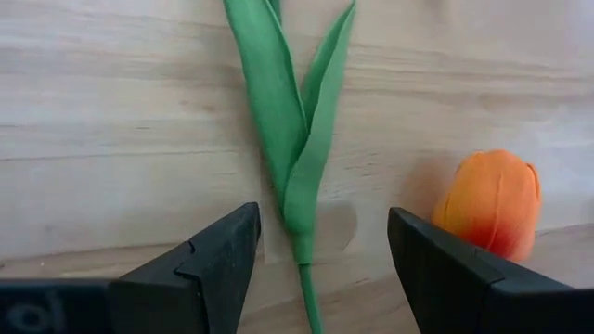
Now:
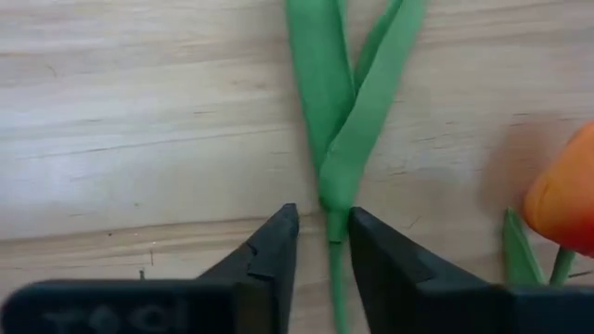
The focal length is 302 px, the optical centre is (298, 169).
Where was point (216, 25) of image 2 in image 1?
[169, 48]
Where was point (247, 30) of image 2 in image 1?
[199, 56]
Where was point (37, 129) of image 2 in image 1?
out of view
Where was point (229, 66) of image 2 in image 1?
[179, 86]
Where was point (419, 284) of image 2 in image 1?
on the gripper
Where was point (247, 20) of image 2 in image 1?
[200, 48]
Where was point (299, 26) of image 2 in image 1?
[249, 59]
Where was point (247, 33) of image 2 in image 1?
[199, 59]
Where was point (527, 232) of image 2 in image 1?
hidden
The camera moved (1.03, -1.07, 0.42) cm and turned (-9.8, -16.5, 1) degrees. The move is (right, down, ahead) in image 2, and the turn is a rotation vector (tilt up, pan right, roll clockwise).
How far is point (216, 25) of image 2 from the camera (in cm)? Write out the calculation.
Same point in image 1: (169, 48)
Lens distortion: small
With the camera's turn undone = (169, 48) rotated by (9.8, 16.5, -1) degrees = (254, -3)
Disparity in x = 254 - 216 = 38 px
Pixels from centre = 254 - 298 = -44 px
Depth = (focal length × move right - pixels from centre × move ahead) / disparity = (302 × 1.03 - (-44) × 0.42) / 38 = (311.06 - (-18.48)) / 38 = 329.54 / 38 = 8.7 cm
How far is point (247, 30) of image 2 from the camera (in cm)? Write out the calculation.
Same point in image 1: (199, 56)
Lens distortion: small
With the camera's turn undone = (199, 56) rotated by (9.8, 16.5, -1) degrees = (283, 1)
Disparity in x = 283 - 247 = 36 px
Pixels from centre = 283 - 298 = -15 px
Depth = (focal length × move right - pixels from centre × move ahead) / disparity = (302 × 1.03 - (-15) × 0.42) / 36 = (311.06 - (-6.3)) / 36 = 317.36 / 36 = 8.8 cm
